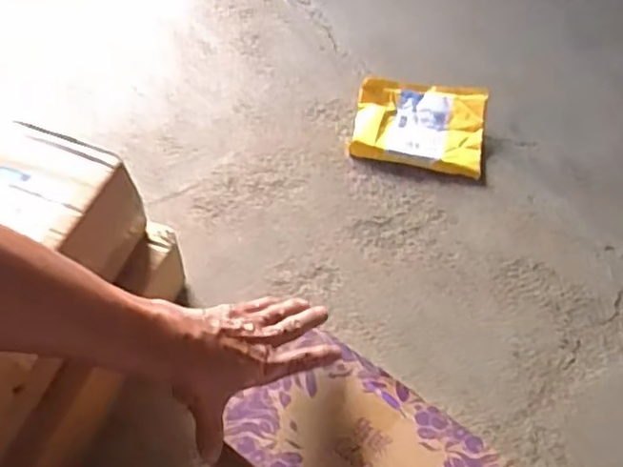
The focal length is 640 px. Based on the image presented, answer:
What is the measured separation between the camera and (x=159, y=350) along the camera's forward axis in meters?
0.439

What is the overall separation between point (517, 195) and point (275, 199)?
12.23 inches

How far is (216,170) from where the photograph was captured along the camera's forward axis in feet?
2.725

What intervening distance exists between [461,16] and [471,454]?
0.671 m

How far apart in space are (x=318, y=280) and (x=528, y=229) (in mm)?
271

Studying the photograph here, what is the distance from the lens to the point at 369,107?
89.0 centimetres

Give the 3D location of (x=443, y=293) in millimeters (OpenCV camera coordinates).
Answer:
(152, 69, 738)

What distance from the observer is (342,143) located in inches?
33.91

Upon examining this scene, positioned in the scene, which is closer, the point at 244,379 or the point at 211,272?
the point at 244,379

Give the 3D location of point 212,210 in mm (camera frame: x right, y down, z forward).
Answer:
(-123, -29, 797)

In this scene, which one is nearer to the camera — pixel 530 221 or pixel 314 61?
pixel 530 221

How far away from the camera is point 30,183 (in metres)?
0.534

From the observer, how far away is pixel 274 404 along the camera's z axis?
60.2 centimetres

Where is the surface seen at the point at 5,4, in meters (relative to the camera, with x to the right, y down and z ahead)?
(-0.496, -0.371, 1.037)

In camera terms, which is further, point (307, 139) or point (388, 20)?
point (388, 20)

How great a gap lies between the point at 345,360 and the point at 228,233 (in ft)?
0.782

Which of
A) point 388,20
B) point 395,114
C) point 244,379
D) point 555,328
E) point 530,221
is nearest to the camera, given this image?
point 244,379

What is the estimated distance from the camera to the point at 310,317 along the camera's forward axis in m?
0.606

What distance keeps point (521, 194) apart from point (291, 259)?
31.1 cm

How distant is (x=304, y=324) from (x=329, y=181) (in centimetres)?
28.0

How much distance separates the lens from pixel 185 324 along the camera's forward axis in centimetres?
47.8

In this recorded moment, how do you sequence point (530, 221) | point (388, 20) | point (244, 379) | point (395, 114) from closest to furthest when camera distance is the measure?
point (244, 379), point (530, 221), point (395, 114), point (388, 20)

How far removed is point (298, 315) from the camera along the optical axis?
0.599m
